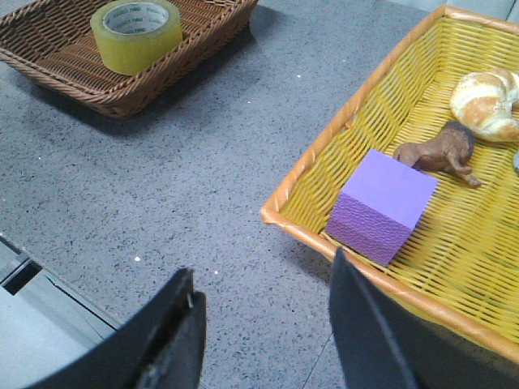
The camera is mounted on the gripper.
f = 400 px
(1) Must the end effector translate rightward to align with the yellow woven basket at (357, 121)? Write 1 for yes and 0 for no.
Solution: 1
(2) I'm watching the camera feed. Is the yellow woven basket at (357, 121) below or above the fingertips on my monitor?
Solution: above
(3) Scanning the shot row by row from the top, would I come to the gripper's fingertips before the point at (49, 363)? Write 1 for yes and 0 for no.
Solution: 1
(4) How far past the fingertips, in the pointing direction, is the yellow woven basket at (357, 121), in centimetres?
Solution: roughly 30.2cm
